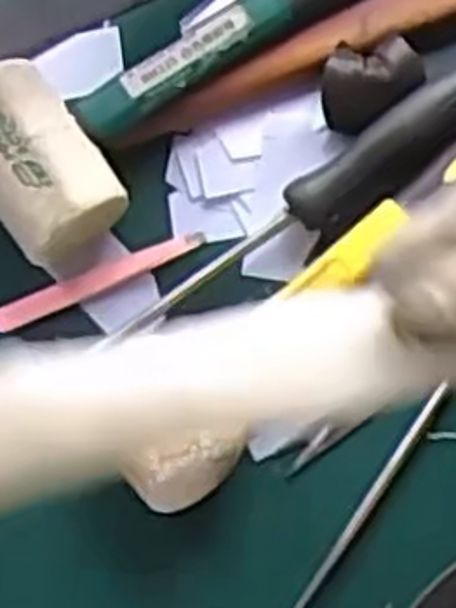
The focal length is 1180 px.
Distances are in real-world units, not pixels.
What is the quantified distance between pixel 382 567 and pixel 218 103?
0.202 m

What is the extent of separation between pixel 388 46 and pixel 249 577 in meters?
0.223

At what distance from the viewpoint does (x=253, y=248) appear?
495 millimetres

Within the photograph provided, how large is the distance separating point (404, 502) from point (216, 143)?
6.66 inches

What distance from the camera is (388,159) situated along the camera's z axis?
0.486 m

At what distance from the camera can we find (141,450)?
32.3 centimetres

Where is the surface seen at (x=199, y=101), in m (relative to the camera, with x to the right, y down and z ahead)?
(-0.013, -0.086, 0.504)

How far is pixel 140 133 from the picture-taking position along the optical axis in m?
0.505

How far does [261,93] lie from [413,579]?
21.0 cm

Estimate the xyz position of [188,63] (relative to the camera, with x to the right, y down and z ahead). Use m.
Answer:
(-0.017, -0.101, 0.493)

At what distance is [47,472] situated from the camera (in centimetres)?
32.2

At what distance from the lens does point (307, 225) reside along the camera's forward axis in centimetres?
49.4

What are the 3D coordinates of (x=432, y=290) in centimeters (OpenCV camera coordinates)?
(5.4, -0.4, 31.2)

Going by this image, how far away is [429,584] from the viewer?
0.476 metres

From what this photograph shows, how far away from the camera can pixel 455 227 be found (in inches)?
12.56

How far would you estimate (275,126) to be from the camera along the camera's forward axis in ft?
1.666
